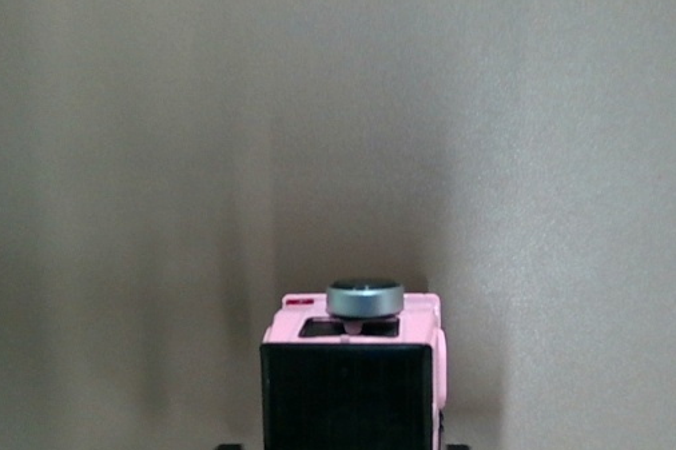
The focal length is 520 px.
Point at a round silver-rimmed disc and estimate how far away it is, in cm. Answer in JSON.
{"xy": [352, 298], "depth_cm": 13.3}
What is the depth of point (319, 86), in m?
0.16
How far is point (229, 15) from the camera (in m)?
0.16
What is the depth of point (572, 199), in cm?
16.2
